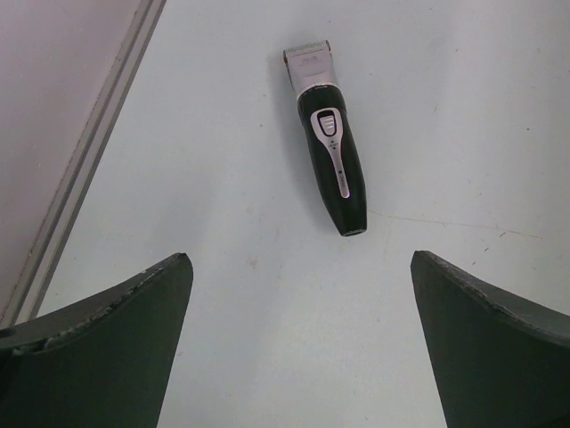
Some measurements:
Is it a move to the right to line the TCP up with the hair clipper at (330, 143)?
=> Yes
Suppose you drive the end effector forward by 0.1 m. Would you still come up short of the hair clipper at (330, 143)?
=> Yes
